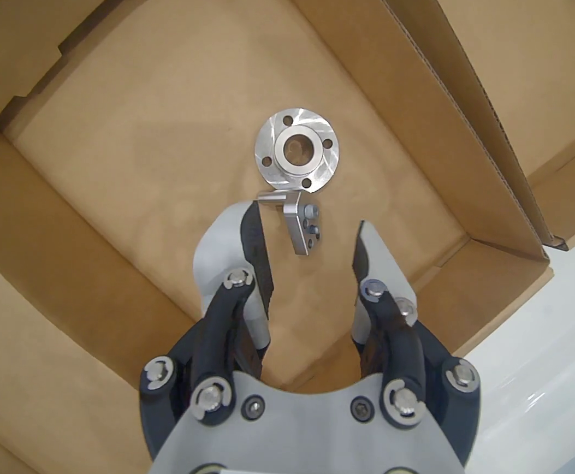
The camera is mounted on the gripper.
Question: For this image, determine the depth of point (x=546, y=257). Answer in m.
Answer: 0.141

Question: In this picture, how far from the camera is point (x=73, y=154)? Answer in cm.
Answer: 16.4

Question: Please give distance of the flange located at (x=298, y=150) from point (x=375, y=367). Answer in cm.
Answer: 13.5

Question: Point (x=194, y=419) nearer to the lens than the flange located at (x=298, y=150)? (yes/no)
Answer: yes

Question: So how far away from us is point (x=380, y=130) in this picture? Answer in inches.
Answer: 6.6

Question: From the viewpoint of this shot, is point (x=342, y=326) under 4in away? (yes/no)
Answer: no

